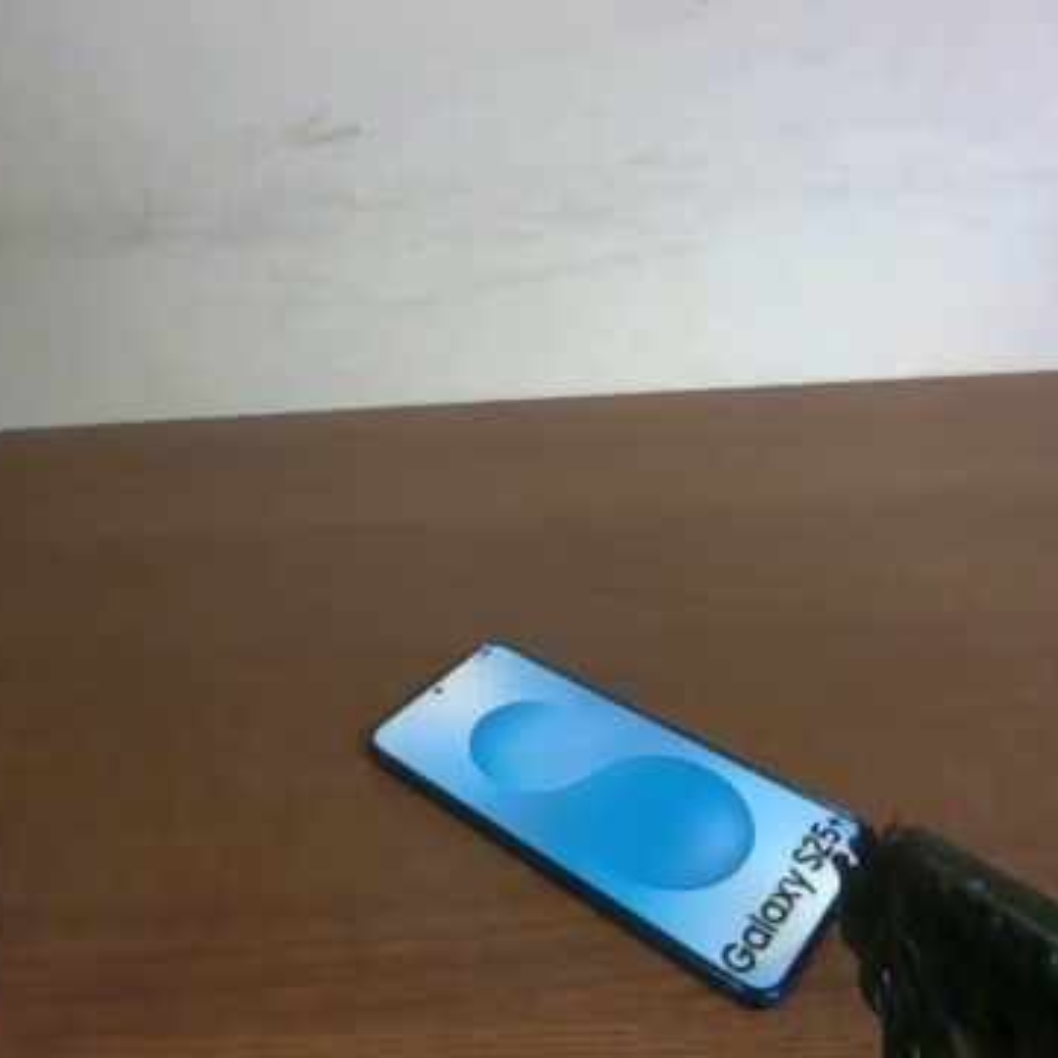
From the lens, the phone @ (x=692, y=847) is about 30 centimetres away.
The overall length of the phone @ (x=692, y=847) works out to 16 centimetres.
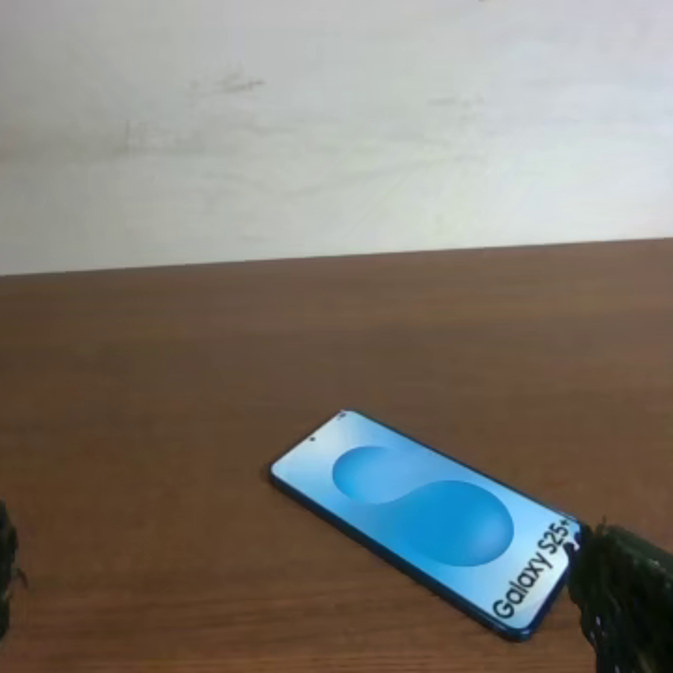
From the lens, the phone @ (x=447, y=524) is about 31 centimetres away.
